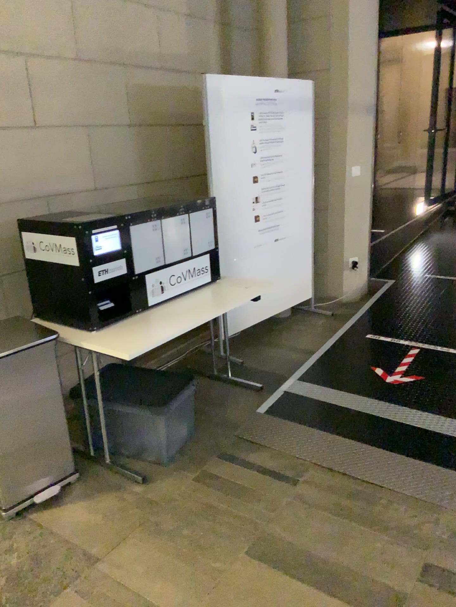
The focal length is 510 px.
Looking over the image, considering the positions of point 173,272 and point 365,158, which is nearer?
point 173,272

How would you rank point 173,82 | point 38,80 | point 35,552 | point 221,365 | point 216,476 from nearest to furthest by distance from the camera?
point 35,552, point 216,476, point 38,80, point 221,365, point 173,82

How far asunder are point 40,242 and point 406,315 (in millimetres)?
2729

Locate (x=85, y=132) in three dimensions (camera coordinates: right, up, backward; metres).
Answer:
(-0.90, 1.04, -3.20)

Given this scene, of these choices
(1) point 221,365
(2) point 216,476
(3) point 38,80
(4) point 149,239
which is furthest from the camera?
(1) point 221,365

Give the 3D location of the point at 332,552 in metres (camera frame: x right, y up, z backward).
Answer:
(0.40, -0.98, -1.93)

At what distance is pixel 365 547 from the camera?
195cm

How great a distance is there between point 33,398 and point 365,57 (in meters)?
3.78

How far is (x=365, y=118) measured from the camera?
438cm

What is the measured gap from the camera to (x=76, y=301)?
7.91 feet

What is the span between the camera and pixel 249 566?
189cm

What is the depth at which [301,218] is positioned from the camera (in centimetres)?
422

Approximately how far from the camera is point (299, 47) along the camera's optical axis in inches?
169

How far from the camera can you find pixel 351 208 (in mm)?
4531

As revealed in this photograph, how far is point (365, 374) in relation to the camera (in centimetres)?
323

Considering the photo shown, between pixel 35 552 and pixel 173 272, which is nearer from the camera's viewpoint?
pixel 35 552

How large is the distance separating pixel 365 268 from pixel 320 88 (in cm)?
169

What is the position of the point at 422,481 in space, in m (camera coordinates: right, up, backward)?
(0.88, -0.83, -2.28)

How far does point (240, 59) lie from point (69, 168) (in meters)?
2.09

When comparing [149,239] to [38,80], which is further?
[38,80]

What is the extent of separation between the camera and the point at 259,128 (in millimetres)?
3650

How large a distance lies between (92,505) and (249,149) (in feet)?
8.27

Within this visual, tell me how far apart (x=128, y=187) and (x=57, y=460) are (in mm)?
1927
